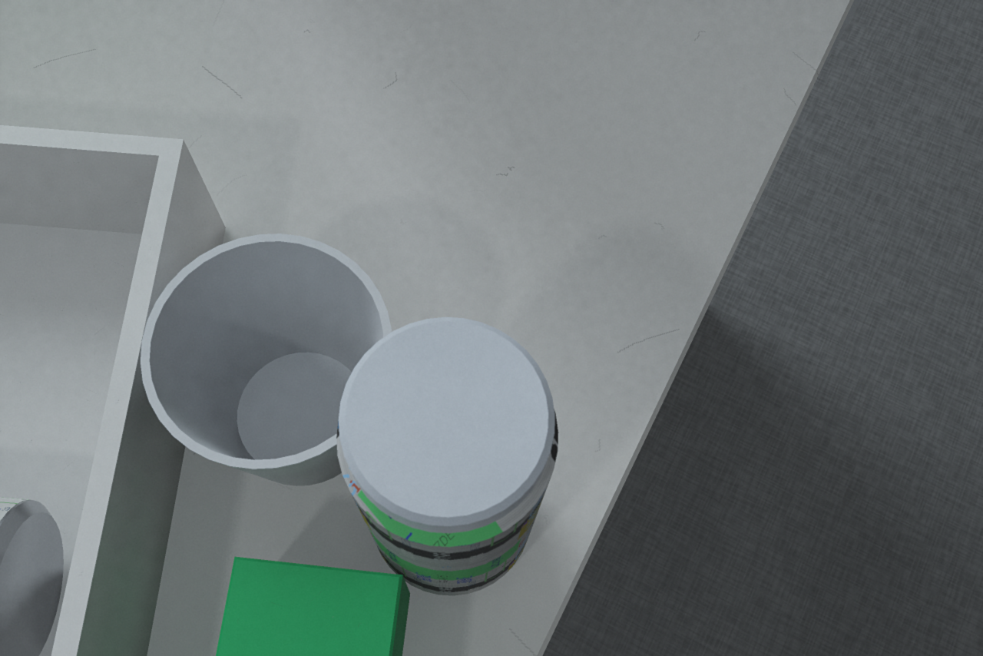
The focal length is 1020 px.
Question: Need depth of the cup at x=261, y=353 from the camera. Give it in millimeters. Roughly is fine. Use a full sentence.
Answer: The cup at x=261, y=353 appears at a camera distance of 425 mm.

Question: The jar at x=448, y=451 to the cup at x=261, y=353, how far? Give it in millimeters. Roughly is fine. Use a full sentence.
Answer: The estimated distance from the cup at x=261, y=353 to the jar at x=448, y=451 is 173 mm.

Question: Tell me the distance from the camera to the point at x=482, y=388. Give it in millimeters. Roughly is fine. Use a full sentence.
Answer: The estimated depth of the point at x=482, y=388 from the camera is 281 mm.

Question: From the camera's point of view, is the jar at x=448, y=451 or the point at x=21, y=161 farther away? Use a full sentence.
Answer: Between the point at x=21, y=161 and the jar at x=448, y=451, the one lying at greater depth is the point at x=21, y=161.

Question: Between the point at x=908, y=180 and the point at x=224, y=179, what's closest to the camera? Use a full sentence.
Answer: In the comparison between the point at x=908, y=180 and the point at x=224, y=179, the closer to the camera is the point at x=224, y=179.

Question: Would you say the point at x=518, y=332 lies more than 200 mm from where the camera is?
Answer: yes

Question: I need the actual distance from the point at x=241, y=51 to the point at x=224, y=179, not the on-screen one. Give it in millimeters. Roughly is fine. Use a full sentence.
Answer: The distance of the point at x=241, y=51 from the point at x=224, y=179 is about 70 mm.

